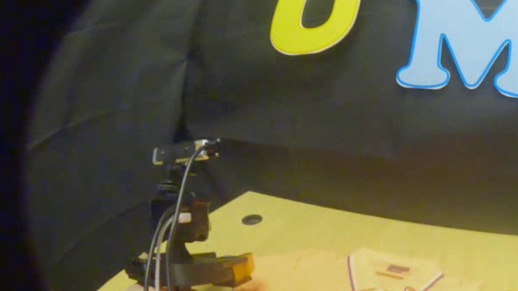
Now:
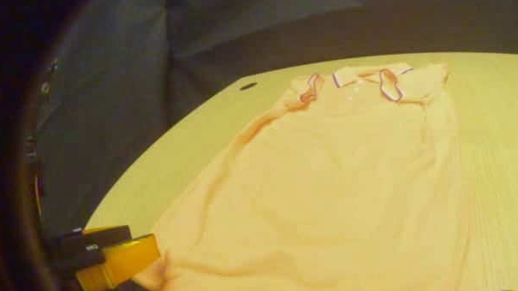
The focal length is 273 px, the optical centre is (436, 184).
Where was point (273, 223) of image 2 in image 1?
out of view
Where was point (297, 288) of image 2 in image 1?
out of view
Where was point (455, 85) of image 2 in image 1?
out of view
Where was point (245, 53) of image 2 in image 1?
[256, 165]
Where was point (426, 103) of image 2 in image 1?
out of view
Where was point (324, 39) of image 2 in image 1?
[345, 185]
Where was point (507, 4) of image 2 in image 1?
out of view
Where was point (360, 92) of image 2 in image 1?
out of view
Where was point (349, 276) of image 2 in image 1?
out of view
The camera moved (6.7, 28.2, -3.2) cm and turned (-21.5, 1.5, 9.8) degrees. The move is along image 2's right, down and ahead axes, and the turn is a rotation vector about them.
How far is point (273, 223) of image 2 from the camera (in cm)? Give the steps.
Same point in image 1: out of view, so can't triangulate
Estimated depth ≈ 22.7 cm
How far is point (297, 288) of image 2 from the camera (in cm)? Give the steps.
Same point in image 1: out of view, so can't triangulate
Estimated depth ≈ 17.8 cm
